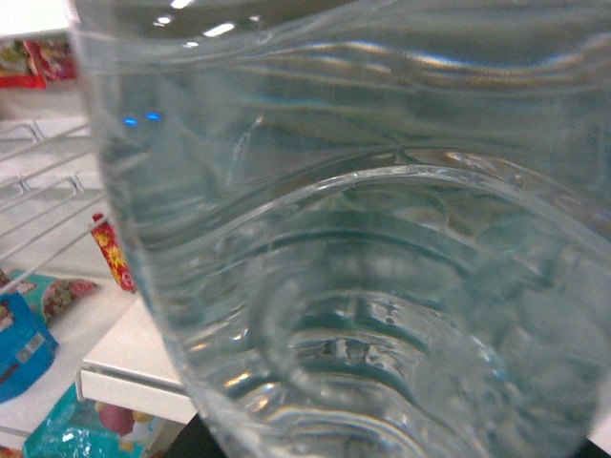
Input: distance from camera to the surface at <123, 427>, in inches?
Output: 20.1 inches
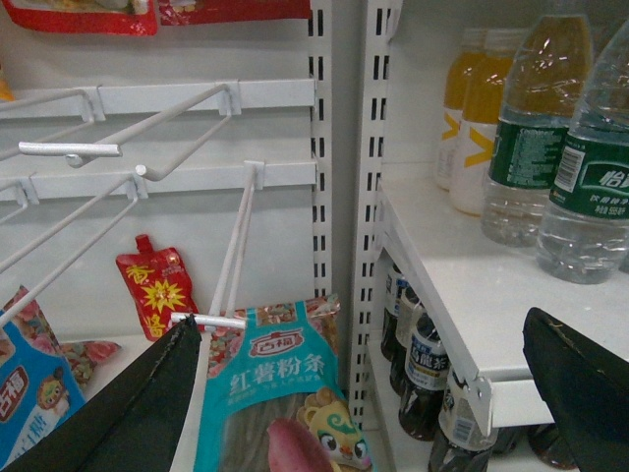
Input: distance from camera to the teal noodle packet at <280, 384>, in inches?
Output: 18.7 inches
